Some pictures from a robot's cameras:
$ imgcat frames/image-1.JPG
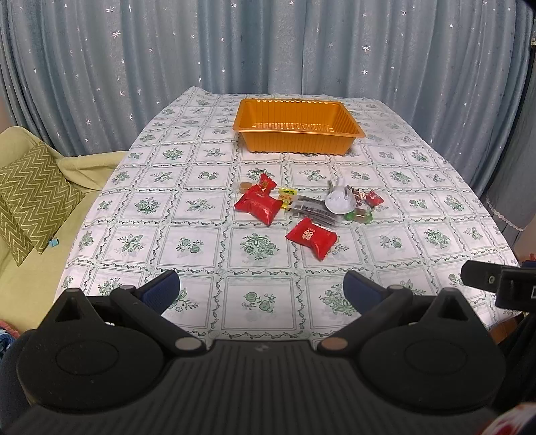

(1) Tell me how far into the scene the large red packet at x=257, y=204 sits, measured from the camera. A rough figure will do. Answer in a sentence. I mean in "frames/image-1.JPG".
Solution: The large red packet at x=257, y=204 lies at roughly 38 cm from the camera.
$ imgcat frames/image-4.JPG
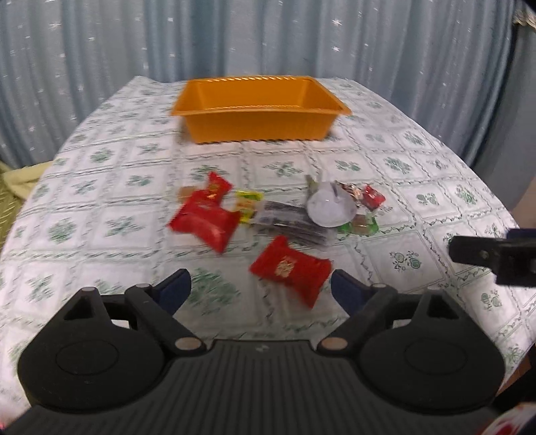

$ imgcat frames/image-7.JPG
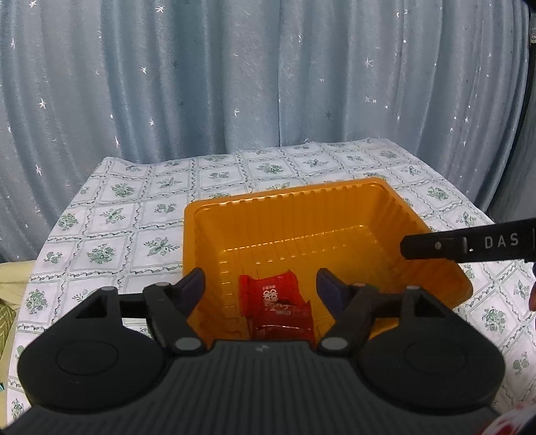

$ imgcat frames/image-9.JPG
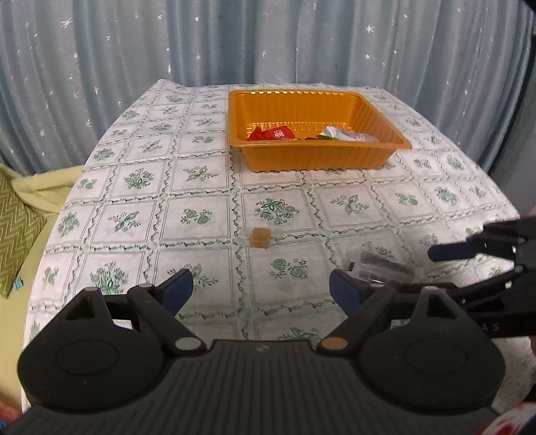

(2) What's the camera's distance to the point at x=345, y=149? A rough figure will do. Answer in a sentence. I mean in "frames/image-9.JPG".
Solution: The point at x=345, y=149 appears at a camera distance of 33 cm.
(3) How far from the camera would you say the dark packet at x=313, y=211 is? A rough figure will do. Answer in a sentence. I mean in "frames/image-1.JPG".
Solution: Relative to the camera, the dark packet at x=313, y=211 sits at a depth of 38 cm.
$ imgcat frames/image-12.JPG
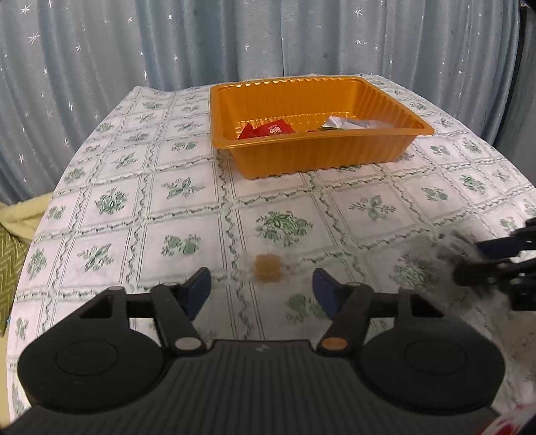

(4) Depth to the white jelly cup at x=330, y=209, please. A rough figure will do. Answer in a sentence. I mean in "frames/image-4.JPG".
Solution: The white jelly cup at x=330, y=209 appears at a camera distance of 25 cm.
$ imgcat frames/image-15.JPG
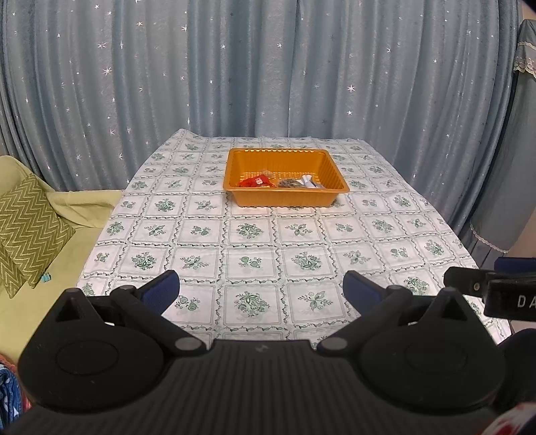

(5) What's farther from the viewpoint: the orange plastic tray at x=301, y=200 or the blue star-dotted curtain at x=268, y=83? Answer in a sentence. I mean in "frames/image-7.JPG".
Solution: From the camera's viewpoint, the farther of the orange plastic tray at x=301, y=200 and the blue star-dotted curtain at x=268, y=83 is the blue star-dotted curtain.
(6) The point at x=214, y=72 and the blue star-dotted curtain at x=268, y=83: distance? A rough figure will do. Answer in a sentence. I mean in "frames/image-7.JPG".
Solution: Going straight from the point at x=214, y=72 to the blue star-dotted curtain at x=268, y=83 covers 13 cm.
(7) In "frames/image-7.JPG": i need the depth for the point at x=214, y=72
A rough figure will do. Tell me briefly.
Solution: The camera depth at the point at x=214, y=72 is 50 cm.
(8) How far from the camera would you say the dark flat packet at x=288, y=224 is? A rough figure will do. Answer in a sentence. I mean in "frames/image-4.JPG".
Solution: Along the camera's viewing axis, the dark flat packet at x=288, y=224 is 24 cm out.
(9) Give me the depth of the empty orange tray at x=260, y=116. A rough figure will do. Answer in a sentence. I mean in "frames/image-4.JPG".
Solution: The range from the camera to the empty orange tray at x=260, y=116 is 34 cm.
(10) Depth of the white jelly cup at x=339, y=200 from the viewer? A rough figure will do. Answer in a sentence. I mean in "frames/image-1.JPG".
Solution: The white jelly cup at x=339, y=200 lies at roughly 38 cm from the camera.
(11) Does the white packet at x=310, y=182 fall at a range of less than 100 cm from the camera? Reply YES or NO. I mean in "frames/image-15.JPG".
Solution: YES.
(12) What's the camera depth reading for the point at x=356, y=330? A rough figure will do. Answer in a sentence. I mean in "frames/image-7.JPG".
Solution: Judging by eye, the point at x=356, y=330 is 6 cm from the camera.
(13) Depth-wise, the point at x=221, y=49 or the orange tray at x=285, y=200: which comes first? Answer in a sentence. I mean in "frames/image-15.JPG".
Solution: When the point at x=221, y=49 and the orange tray at x=285, y=200 are compared by distance to the camera, the closer is the orange tray at x=285, y=200.
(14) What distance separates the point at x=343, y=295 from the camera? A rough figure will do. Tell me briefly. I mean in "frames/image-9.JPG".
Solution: The point at x=343, y=295 is at a depth of 11 cm.
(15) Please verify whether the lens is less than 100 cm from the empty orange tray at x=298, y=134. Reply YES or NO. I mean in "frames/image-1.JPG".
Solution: YES.
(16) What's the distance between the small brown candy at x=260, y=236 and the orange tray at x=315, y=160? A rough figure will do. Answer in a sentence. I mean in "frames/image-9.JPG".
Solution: In the real scene, the small brown candy at x=260, y=236 and the orange tray at x=315, y=160 are separated by 15 cm, point to point.
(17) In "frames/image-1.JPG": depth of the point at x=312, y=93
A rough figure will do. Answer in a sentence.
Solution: From the lens, the point at x=312, y=93 is about 89 cm away.
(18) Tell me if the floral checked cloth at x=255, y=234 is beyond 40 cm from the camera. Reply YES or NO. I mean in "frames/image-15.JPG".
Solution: YES.
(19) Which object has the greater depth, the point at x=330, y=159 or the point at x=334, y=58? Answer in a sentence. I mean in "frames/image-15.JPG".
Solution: Checking the point at x=330, y=159 against the point at x=334, y=58, the farther from the camera turns out to be the point at x=334, y=58.
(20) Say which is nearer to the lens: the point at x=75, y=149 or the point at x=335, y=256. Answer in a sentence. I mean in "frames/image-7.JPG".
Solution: The nearer to the camera, of the point at x=75, y=149 and the point at x=335, y=256, is the point at x=335, y=256.
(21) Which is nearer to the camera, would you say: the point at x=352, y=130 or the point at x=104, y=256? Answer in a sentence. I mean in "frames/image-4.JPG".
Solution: Looking at the point at x=352, y=130 and the point at x=104, y=256, the camera sits closer to the point at x=104, y=256.
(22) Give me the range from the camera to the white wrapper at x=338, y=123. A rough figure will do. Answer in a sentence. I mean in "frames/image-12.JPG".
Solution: Judging by eye, the white wrapper at x=338, y=123 is 35 cm from the camera.
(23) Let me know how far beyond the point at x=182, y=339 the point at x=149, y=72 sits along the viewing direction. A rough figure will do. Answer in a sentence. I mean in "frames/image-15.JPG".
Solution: The front-to-back separation from the point at x=182, y=339 back to the point at x=149, y=72 is 71 cm.
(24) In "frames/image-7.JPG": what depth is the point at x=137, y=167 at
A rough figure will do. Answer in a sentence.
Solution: Looking through the camera, the point at x=137, y=167 is about 52 cm away.
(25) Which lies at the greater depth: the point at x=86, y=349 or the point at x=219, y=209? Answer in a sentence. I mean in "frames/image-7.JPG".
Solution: Ranking the point at x=86, y=349 and the point at x=219, y=209 by depth, the farther comes out as the point at x=219, y=209.
